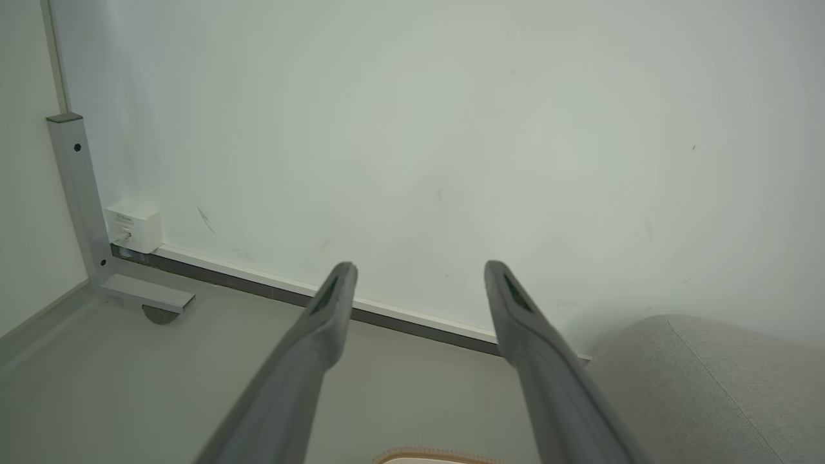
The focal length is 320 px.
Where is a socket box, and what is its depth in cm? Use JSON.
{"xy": [133, 226], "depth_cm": 64.1}
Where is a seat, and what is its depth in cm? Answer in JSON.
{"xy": [709, 374], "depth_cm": 45.3}
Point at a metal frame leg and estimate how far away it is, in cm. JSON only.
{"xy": [78, 187], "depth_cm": 48.3}
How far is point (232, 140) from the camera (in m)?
0.59
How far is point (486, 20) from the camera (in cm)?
47.6
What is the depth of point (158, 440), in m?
0.47
